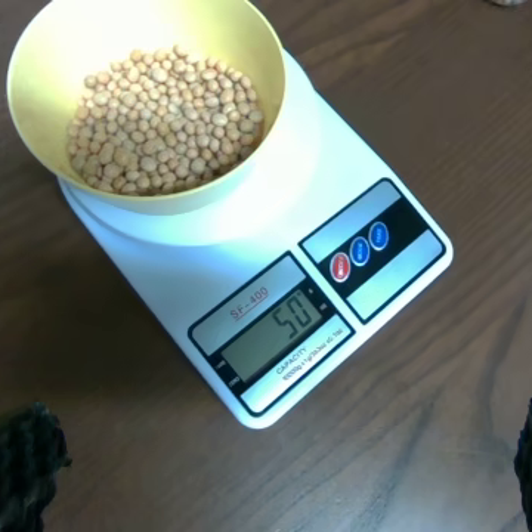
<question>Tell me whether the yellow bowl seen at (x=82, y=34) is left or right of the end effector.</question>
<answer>left</answer>
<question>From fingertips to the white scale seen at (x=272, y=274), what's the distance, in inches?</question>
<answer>6.2 inches</answer>
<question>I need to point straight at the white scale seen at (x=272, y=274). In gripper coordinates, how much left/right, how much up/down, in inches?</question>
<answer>left by 0.5 inches / down by 1.6 inches</answer>
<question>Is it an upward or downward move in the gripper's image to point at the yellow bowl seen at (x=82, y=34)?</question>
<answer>up</answer>
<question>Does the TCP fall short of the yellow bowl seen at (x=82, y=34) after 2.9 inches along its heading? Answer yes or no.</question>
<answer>yes</answer>
